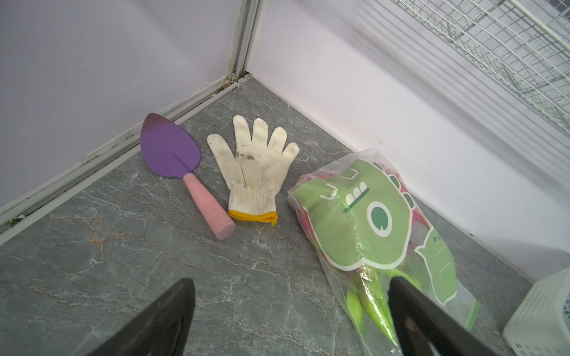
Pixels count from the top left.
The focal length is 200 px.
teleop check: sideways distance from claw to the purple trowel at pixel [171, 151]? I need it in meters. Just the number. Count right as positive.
-0.173

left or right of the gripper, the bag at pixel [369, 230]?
right

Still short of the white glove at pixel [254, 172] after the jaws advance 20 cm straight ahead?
Yes

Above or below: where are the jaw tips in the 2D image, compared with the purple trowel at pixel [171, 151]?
Below

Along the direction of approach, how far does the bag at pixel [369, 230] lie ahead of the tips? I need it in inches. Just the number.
5.4

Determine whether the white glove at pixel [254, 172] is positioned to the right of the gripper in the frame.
No

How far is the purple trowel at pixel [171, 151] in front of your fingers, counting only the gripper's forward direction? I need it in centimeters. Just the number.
21.8

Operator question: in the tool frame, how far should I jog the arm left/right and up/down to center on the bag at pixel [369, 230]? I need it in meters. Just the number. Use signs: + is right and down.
[0.105, 0.088]

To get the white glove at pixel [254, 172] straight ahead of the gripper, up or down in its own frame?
down

